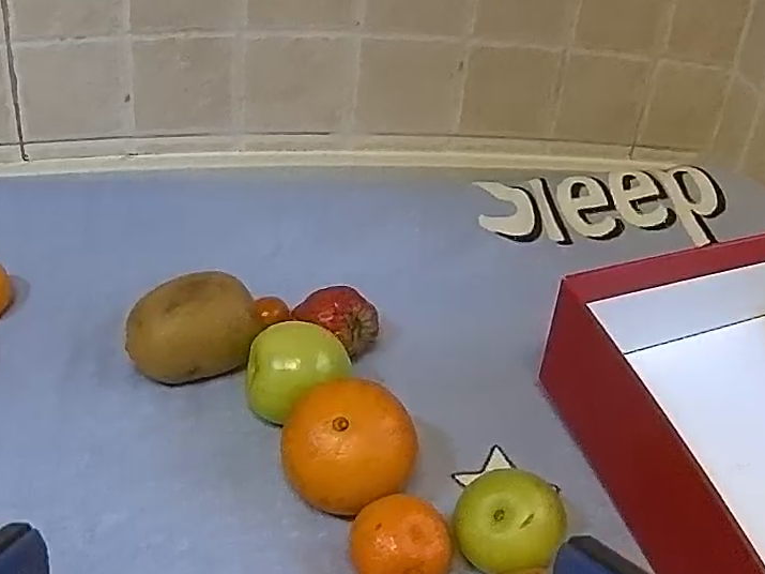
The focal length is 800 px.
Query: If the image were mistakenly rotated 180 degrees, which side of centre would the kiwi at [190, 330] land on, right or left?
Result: right
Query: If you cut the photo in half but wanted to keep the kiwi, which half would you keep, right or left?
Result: left
